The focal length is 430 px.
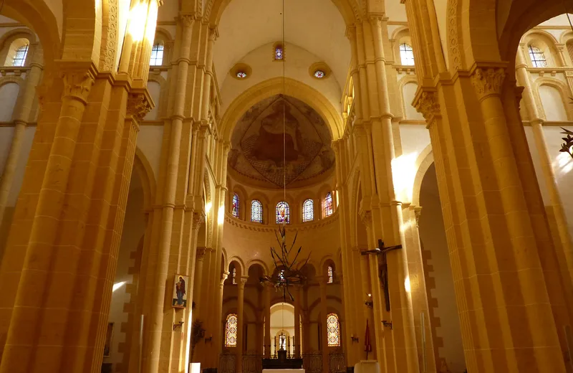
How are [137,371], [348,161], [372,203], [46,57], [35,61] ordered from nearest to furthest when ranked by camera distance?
[46,57] < [137,371] < [372,203] < [35,61] < [348,161]

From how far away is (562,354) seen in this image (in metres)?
5.94

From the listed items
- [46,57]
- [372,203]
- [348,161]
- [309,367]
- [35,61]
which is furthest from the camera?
[309,367]

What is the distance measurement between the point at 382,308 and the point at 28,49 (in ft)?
56.5

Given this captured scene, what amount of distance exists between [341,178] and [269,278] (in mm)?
6433

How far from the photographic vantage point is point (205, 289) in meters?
20.7

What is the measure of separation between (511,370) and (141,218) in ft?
54.0

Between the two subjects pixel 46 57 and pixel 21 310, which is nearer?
pixel 21 310

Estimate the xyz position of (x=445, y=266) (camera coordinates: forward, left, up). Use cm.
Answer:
(1831, -680, -341)

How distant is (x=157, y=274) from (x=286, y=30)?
1639cm

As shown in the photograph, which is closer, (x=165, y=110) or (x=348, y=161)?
(x=165, y=110)

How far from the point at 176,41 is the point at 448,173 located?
13.2 m

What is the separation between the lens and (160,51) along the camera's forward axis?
1752cm

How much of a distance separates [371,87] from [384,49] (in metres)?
2.23

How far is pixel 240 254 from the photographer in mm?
28531

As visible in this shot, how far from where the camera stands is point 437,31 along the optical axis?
890cm

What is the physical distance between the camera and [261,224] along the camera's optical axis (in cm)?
3061

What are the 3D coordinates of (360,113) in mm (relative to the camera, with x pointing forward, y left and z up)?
(16047, -2774, 2720)

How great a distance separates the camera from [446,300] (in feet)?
58.4

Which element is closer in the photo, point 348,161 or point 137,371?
point 137,371

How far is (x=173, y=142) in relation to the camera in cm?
1502

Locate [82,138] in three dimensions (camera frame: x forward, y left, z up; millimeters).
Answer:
(7172, 3420, 797)

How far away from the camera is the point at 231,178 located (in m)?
30.4
